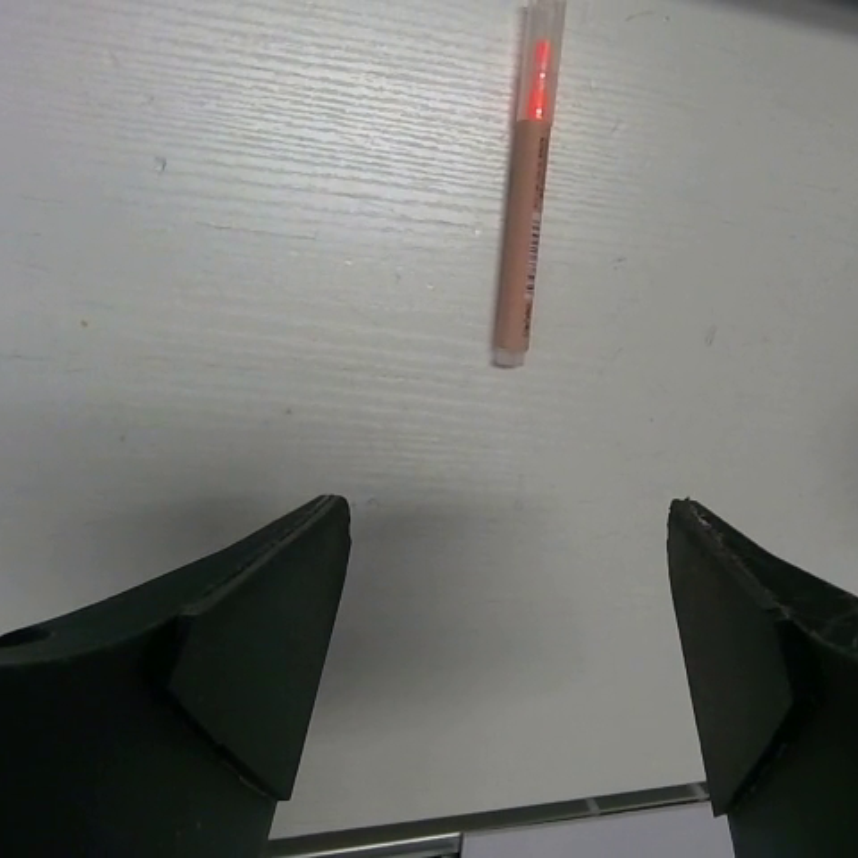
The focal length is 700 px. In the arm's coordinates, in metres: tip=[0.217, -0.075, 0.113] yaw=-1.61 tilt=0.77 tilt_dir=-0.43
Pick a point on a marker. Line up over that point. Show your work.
Marker: at (529, 126)
Where the gripper would land: (413, 431)
Offset right in the image ≈ 0.039 m
Offset up in the image ≈ 0.102 m
Image right, in the arm's axes = (cos(yaw), sin(yaw)) = (cos(-1.61), sin(-1.61)) = (-0.039, -0.999)
Image up, in the arm's axes = (-sin(yaw), cos(yaw)) = (0.999, -0.039)
Move = offset right × image right + offset up × image up = 0.039 × (-0.039, -0.999) + 0.102 × (0.999, -0.039) = (0.100, -0.043) m
New position = tip + move = (0.217, -0.075) + (0.100, -0.043) = (0.317, -0.118) m
Distance to move = √(0.100² + (-0.043)²) = 0.109 m
Already lined up (within 0.02 m)? 0.109 ≥ 0.02, so no
